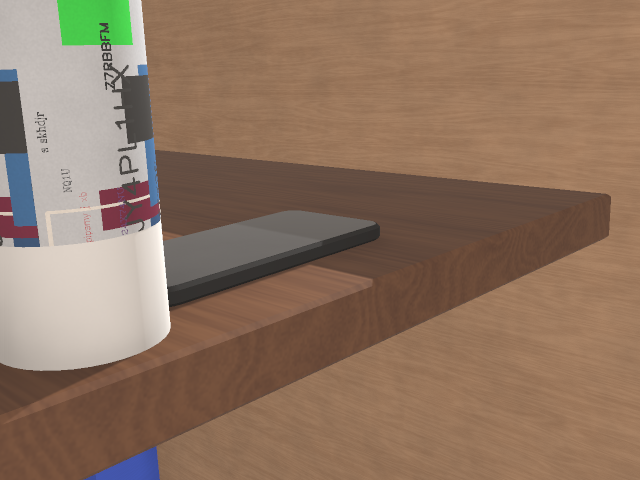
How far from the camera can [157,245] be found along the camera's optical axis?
0.806ft

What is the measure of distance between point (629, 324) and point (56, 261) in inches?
25.91

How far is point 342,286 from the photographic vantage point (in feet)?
0.991

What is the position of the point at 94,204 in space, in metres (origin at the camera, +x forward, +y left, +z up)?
(0.221, 0.068, 0.011)

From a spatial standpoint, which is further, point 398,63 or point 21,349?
point 398,63

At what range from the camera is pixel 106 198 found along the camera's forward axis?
0.223m

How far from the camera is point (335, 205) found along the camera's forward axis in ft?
1.546

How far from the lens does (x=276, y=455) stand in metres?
1.204

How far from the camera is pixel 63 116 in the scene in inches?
8.34

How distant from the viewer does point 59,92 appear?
0.210m

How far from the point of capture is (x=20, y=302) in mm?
224

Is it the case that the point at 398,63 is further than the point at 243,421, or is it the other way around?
the point at 243,421

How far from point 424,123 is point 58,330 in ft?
2.278

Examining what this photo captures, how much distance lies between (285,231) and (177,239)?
54mm

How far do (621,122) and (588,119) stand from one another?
0.033 m

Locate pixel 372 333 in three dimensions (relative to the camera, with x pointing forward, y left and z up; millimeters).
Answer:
(312, -22, -40)

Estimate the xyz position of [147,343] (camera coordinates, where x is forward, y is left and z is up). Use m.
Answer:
(0.242, 0.057, -0.034)

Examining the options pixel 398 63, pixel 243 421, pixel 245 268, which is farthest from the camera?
pixel 243 421

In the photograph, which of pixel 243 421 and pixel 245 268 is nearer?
pixel 245 268

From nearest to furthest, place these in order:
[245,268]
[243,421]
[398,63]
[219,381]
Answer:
[219,381] < [245,268] < [398,63] < [243,421]

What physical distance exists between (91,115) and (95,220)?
0.032 metres

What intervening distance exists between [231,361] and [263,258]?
71 millimetres

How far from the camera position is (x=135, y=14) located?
0.227m
